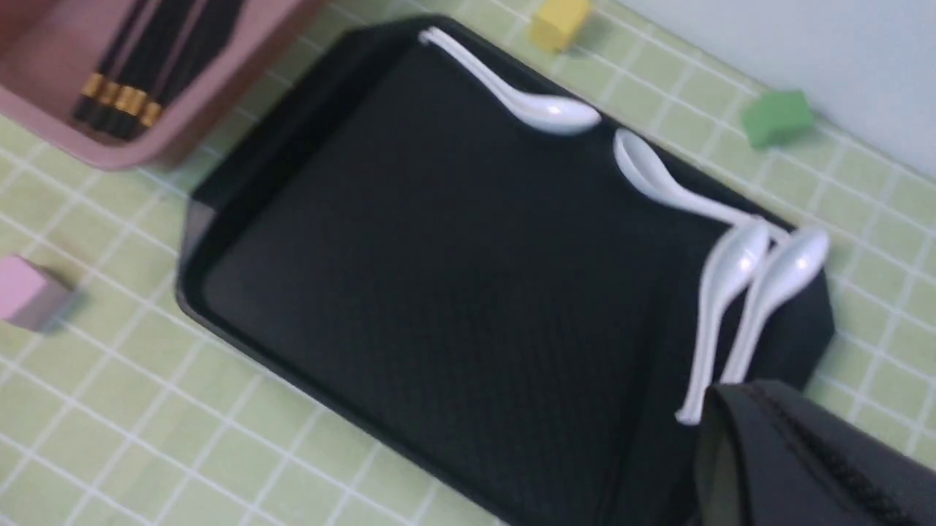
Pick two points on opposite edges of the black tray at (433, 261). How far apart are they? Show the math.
Real span ≈ 35.9 cm
Opposite edges: (257, 126), (680, 398)
Span in pixels = √((680 - 257)² + (398 - 126)²) = 503 px
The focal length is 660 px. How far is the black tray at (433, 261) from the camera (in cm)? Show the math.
Distance = focal length · real span / span in pixels = 660 · 35.9 / 503 = 47.1 cm
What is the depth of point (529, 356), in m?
0.47
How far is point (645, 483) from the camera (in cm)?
45.4
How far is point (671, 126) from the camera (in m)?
0.54
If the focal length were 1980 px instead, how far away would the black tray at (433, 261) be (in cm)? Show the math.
Distance = focal length · real span / span in pixels = 1980 · 35.9 / 503 = 141.3 cm
